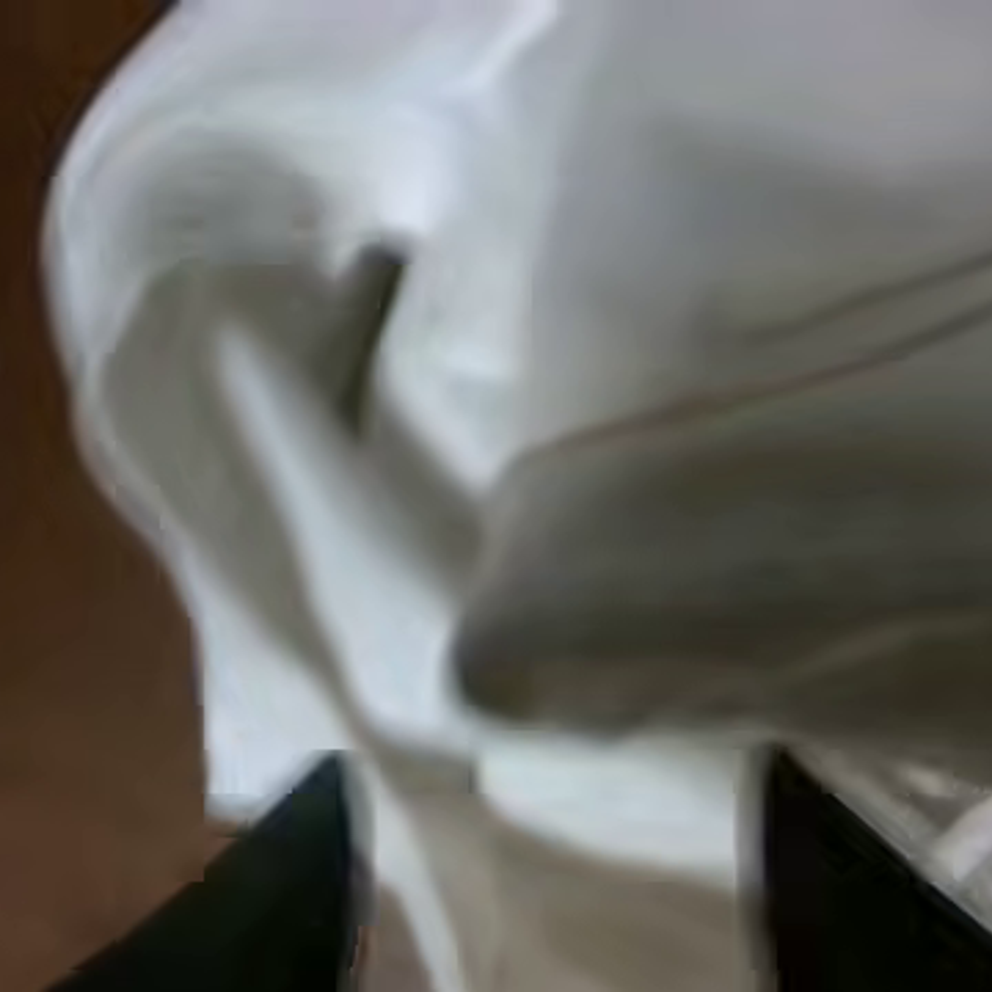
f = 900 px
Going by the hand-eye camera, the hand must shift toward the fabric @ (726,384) up.
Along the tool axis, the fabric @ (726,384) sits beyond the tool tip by 85 millimeters.
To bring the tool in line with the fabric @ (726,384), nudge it right.
